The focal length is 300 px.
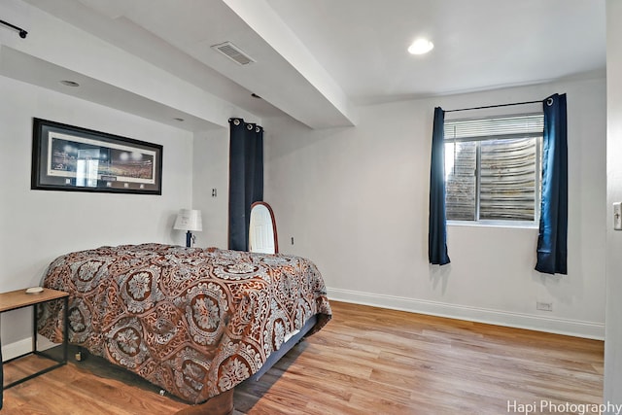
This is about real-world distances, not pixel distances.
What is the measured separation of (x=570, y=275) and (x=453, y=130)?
193 cm

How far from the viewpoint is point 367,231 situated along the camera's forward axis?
389 cm

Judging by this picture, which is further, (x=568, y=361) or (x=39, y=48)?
(x=568, y=361)

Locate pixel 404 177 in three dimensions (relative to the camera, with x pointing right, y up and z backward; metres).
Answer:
(1.16, 0.37, -3.70)

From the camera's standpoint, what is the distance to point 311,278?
2600mm

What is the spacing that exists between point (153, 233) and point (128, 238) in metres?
0.31

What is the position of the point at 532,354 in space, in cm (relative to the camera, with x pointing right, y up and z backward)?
(191, -127, -259)

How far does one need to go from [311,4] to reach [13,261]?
2.98 metres

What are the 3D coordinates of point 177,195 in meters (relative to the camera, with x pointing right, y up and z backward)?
(-1.75, 0.15, -3.91)

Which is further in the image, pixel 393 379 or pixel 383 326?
pixel 383 326

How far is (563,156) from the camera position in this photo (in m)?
3.00

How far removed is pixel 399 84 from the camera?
3.22m

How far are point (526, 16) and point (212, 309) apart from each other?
283cm

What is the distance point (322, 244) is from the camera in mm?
4156

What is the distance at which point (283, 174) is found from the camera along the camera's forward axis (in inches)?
173

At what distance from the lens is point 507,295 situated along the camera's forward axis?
3.27m

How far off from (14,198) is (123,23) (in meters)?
1.63

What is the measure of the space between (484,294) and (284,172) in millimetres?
2954

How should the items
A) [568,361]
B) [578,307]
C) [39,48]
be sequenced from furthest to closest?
[578,307]
[568,361]
[39,48]

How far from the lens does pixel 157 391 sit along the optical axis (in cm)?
199

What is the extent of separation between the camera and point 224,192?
3.92m

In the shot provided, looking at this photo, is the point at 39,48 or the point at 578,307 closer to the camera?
the point at 39,48

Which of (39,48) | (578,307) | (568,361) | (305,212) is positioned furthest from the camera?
(305,212)
